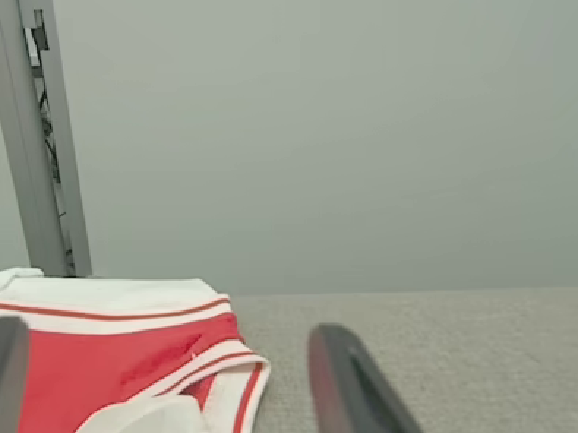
(1) How much distance separates the camera from the point at [9, 277]? In centimetres, please. Round it.
Solution: The point at [9, 277] sits about 40 centimeters away.
(2) Need depth of the point at [533, 291] from the camera. In centimetres, please. Round it.
Solution: The depth is 42 centimeters.
(3) Give me the direct distance from the point at [209, 21] to the point at [9, 277]. In centimetres, please. Round it.
Solution: I'd say 31 centimeters.
(4) How long would a straight line from the point at [50, 2] to the point at [463, 204] be? In centimetres, please. Round it.
Solution: The distance is about 40 centimeters.
(5) depth of the point at [144, 69]
In centimetres, please. Round it.
Solution: 63 centimeters, roughly.
(6) Say the depth of the point at [209, 21]. In centimetres, please. Round it.
Solution: 62 centimeters, roughly.
